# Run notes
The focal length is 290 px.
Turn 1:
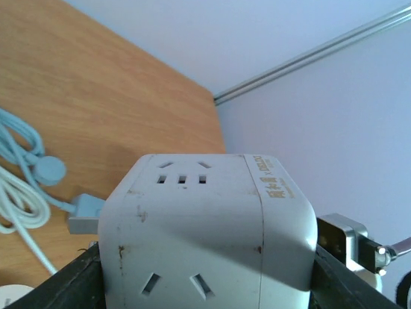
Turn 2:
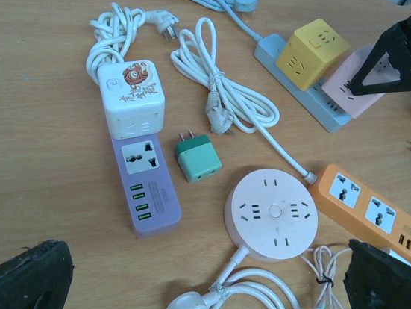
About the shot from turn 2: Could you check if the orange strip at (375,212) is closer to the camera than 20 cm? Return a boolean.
False
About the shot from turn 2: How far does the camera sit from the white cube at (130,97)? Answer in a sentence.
It's about 27.0 cm away.
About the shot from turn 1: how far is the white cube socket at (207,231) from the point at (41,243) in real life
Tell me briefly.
approx 36.1 cm
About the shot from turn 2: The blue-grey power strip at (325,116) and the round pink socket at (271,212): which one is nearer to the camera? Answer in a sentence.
Pretty sure it's the round pink socket.
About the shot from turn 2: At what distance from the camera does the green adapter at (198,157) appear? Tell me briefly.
Estimated at 33.0 cm.
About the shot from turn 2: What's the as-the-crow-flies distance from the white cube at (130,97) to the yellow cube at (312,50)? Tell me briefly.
Just about 23.3 cm.
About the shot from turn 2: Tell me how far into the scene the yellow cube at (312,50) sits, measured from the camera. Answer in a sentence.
It's about 36.0 cm away.
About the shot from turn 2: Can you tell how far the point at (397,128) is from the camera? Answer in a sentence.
It's roughly 45.1 cm from the lens.
